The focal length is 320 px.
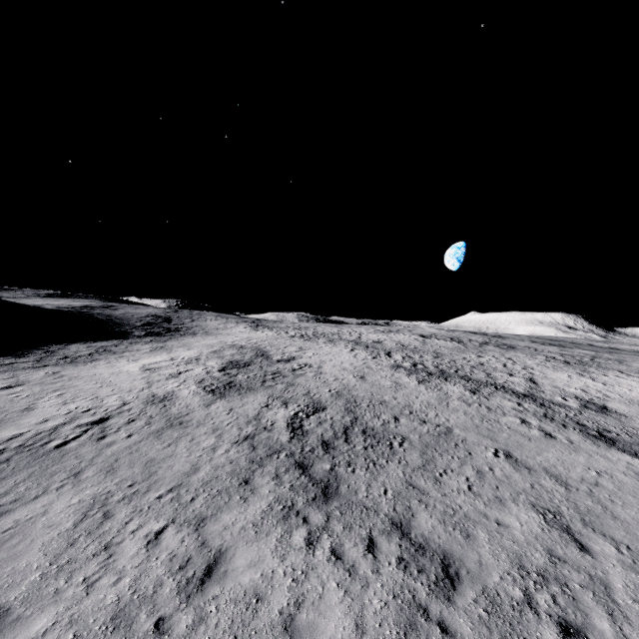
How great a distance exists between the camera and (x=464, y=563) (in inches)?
322

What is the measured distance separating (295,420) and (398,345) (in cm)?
3013

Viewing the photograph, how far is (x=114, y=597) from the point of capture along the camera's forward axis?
6.96 metres

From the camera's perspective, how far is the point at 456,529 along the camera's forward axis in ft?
30.6

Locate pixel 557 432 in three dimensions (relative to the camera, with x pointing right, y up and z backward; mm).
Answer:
(11913, -5669, -15984)

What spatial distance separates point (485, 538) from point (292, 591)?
561 centimetres

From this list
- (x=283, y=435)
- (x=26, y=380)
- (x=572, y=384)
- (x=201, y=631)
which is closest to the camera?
(x=201, y=631)

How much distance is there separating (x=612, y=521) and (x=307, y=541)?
941 centimetres

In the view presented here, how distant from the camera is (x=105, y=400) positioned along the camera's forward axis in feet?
58.6

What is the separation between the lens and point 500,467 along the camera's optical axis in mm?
12656

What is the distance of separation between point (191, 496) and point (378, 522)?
5.94 meters

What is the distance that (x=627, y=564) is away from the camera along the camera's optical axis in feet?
27.2

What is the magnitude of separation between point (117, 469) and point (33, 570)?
4.05 meters

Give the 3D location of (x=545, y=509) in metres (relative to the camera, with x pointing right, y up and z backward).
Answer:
(7.27, -6.12, -10.27)

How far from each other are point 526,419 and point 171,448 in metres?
18.0

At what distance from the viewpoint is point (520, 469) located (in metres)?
12.6

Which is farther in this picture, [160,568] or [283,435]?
[283,435]

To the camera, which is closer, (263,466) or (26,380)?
(263,466)

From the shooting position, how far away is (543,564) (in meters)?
8.23

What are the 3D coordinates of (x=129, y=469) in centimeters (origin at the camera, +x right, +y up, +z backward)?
(-685, -541, -1150)

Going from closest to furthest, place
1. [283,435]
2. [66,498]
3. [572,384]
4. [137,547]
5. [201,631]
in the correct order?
[201,631], [137,547], [66,498], [283,435], [572,384]

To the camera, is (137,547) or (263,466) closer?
(137,547)

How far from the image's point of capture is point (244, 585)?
290 inches
